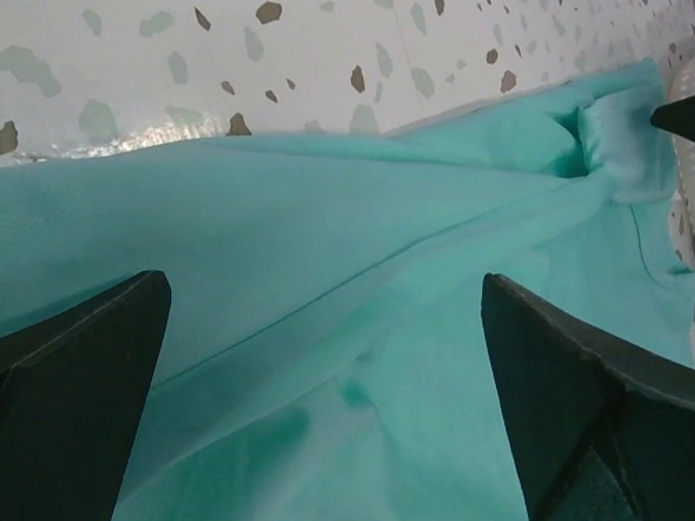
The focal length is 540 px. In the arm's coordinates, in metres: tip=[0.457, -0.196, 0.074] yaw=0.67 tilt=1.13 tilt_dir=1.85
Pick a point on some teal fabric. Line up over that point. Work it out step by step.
Teal fabric: at (324, 390)
Where the gripper would land: (246, 281)
Offset right in the picture ≈ 0.040 m
Offset up in the picture ≈ -0.042 m
Picture right, in the arm's axes = (cos(yaw), sin(yaw)) = (cos(0.67), sin(0.67)) = (0.784, 0.621)
Picture up, in the arm's axes = (-sin(yaw), cos(yaw)) = (-0.621, 0.784)
Move = offset right × picture right + offset up × picture up = 0.040 × (0.784, 0.621) + (-0.042) × (-0.621, 0.784) = (0.057, -0.008) m
New position = tip + move = (0.457, -0.196) + (0.057, -0.008) = (0.514, -0.204) m
Length of the move = √(0.057² + (-0.008)²) = 0.058 m
Lined up already (within 0.02 m)? 0.058 ≥ 0.02, so no
